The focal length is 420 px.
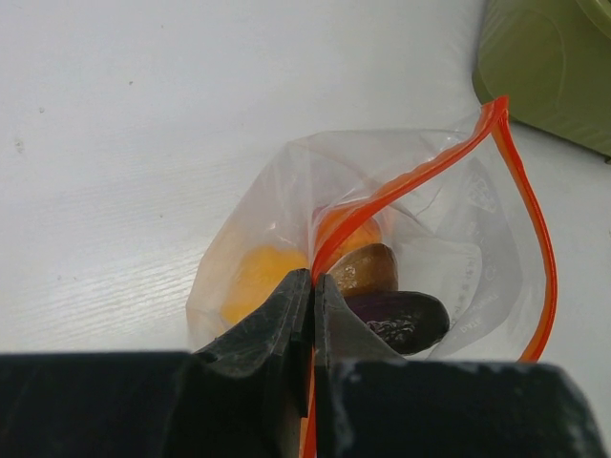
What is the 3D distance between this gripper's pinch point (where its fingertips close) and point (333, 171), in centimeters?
25.4

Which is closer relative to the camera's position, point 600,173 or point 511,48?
point 511,48

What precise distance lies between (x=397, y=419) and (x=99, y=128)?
395mm

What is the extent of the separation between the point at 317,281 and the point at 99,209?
28.1cm

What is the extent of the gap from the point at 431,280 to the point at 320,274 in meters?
0.27

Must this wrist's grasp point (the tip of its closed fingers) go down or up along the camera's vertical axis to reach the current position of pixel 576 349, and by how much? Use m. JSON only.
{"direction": "down", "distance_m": 0.103}

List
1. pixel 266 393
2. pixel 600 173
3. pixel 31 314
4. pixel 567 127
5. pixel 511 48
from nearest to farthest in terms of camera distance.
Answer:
pixel 266 393
pixel 31 314
pixel 511 48
pixel 567 127
pixel 600 173

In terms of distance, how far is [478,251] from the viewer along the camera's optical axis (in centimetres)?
40.3

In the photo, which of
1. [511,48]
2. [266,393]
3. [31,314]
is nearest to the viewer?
[266,393]

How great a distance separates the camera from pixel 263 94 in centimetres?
39.8

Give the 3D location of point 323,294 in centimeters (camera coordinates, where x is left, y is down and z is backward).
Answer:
(-0.5, 1.9, -12.0)

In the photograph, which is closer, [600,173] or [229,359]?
[229,359]

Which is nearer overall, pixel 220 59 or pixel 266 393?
pixel 266 393

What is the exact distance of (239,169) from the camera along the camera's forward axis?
14.92 inches

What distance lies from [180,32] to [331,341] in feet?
1.29

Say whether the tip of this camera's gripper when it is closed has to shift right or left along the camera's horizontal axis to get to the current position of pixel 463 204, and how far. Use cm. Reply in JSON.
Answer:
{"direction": "right", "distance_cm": 15.6}

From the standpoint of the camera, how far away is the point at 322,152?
0.39 m

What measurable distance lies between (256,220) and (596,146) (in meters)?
0.36

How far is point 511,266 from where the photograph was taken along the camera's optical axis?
15.98 inches

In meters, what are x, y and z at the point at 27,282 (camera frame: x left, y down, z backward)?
(0.217, 0.042, -0.332)

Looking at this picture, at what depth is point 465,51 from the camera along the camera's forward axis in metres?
0.45

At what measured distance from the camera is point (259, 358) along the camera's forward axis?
0.245ft

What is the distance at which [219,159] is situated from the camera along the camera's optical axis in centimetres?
37.8

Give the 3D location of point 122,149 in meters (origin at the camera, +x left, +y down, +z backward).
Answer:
(0.157, -0.069, -0.365)

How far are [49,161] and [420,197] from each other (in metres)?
0.33

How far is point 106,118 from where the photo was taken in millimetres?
368

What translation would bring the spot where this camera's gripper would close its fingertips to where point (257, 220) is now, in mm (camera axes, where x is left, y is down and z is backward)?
(45, -25, -214)
